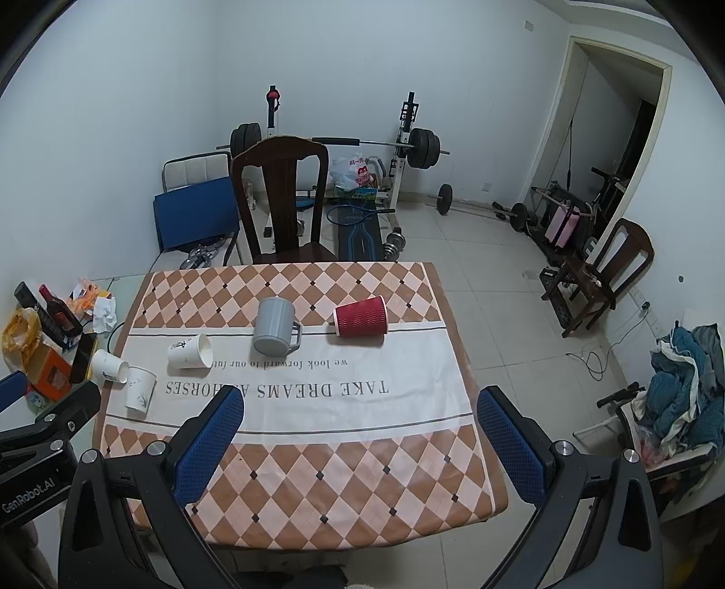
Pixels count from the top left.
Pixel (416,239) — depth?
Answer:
6.8 feet
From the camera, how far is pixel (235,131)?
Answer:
4.7 feet
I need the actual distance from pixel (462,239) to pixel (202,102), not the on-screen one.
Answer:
7.2 feet
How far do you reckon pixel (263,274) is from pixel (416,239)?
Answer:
5.2 feet
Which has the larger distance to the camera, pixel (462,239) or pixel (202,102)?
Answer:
pixel (462,239)
